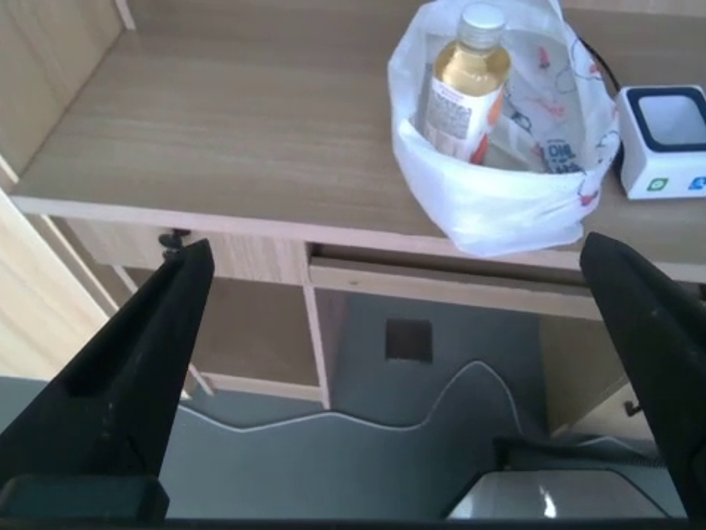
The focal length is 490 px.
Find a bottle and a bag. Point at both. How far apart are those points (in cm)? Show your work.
Bottle: at (472, 64), depth ≈ 39.6 cm
Bag: at (508, 205), depth ≈ 38.9 cm
Gap in the image plane ≈ 11.9 cm
Depth gap = 39.6 − 38.9 = 0.7 cm
Distance = √(gap in the image plane² + depth gap²) = √(11.9² + 0.7²) = 11.9 cm
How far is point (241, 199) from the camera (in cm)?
49.2
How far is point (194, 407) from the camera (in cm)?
106.5
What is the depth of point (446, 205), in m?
0.402
